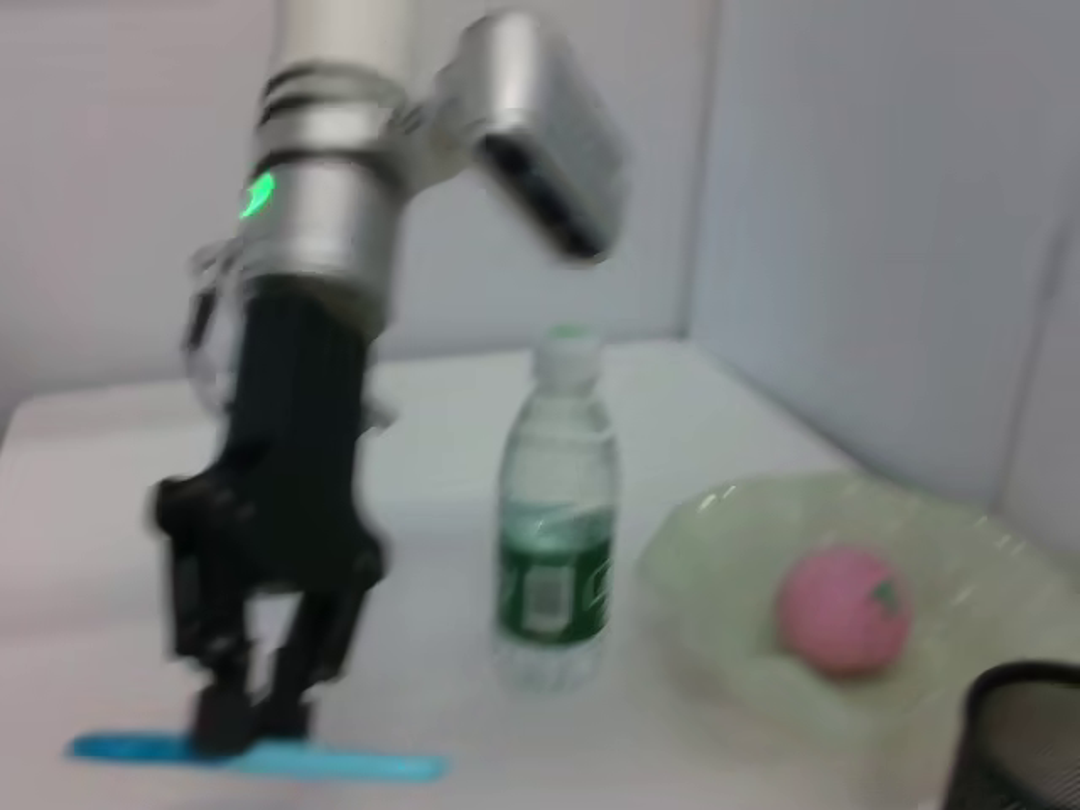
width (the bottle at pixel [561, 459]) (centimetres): 5.5
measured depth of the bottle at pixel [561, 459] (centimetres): 47.6
